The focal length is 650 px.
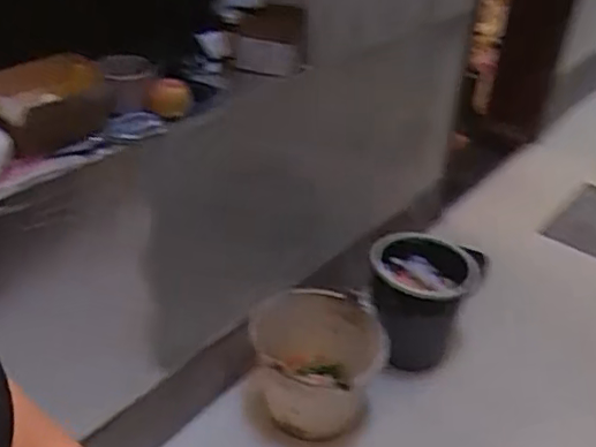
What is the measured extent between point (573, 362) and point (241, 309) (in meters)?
0.798

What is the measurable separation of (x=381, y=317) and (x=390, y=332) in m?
0.048

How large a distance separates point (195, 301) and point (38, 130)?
29.54 inches

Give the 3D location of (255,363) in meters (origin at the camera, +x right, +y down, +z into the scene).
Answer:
(-0.101, 0.330, 1.534)

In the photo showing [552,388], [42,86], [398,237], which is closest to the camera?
[42,86]

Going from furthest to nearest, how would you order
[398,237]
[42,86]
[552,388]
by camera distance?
[398,237], [552,388], [42,86]

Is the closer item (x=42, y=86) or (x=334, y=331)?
(x=42, y=86)

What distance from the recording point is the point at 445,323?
155.9cm

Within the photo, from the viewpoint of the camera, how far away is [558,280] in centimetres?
153.6

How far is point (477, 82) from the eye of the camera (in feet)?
9.125

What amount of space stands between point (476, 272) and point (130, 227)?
798 mm

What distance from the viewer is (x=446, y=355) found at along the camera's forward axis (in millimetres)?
1591

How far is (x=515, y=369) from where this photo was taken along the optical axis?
152.8cm

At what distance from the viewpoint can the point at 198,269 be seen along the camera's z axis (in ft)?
5.309

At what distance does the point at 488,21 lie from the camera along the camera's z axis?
2.286 m

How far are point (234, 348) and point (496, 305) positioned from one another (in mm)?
625

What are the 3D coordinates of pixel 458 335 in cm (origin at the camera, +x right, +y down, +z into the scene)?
(38.3, 26.9, 156.5)

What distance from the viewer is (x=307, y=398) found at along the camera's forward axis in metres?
1.406

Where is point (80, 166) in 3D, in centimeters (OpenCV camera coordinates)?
(-34.4, -9.0, 101.1)

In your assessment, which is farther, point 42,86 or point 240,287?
point 240,287

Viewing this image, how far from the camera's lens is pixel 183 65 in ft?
4.105

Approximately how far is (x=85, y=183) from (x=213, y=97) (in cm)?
32.0
